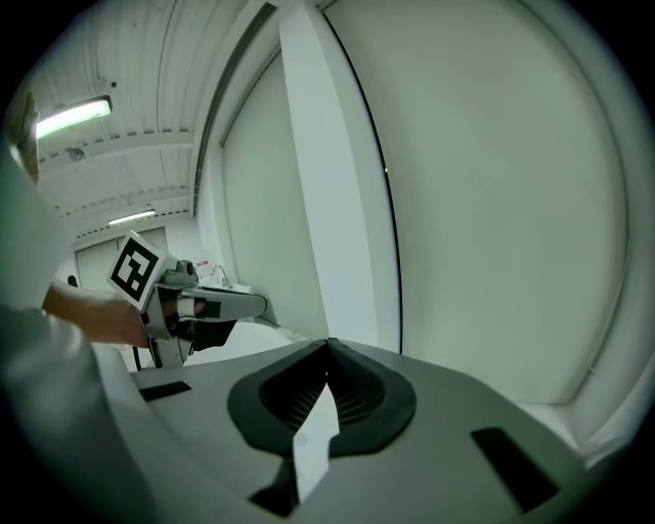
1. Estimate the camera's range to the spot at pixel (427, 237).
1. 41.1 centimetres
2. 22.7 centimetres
1.
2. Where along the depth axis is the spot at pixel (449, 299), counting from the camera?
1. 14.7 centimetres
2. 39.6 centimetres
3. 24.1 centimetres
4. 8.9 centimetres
2.
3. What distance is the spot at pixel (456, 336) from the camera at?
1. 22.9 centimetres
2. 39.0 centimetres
2.
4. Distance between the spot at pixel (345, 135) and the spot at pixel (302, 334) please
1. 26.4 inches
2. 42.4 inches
2.
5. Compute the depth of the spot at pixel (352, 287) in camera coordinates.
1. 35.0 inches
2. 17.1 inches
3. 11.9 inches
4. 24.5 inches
2.
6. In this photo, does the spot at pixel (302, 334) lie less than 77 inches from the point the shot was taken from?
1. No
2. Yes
2.
